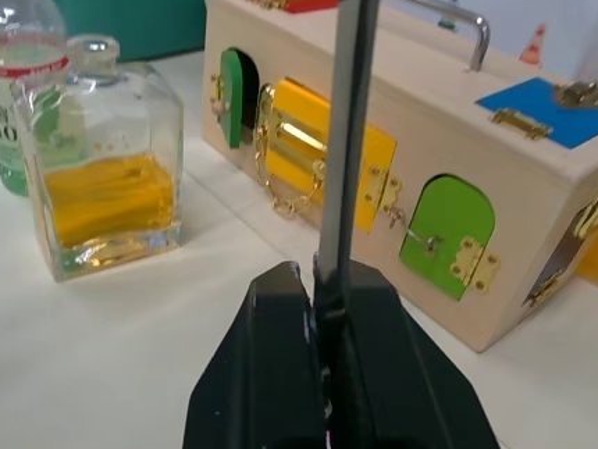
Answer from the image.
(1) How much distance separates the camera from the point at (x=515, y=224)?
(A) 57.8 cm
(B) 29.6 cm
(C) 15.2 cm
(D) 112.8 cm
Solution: B
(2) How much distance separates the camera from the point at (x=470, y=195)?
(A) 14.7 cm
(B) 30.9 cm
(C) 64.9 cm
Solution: B
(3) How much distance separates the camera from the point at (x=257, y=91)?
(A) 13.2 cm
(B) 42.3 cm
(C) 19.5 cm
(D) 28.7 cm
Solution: B
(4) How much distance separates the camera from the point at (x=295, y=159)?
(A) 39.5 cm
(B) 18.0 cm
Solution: A
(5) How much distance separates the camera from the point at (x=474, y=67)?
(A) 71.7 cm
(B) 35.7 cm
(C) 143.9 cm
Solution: B
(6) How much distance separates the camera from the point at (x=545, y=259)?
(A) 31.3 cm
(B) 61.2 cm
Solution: A
